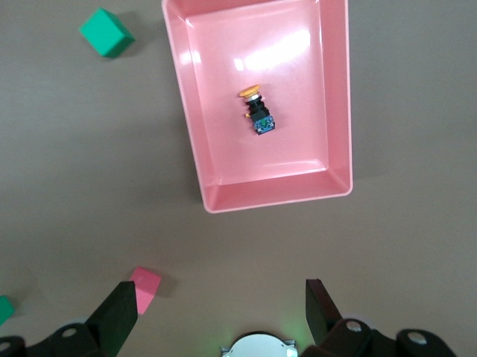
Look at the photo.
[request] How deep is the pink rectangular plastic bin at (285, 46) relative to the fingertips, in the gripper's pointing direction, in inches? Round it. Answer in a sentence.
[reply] Ignoring sideways offset, the pink rectangular plastic bin at (285, 46) is ahead of the fingertips along the gripper's axis by 14 in.
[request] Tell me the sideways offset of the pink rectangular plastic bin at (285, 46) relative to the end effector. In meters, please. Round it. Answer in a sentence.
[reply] The horizontal offset in the image from the tool tip to the pink rectangular plastic bin at (285, 46) is 0.09 m to the right.
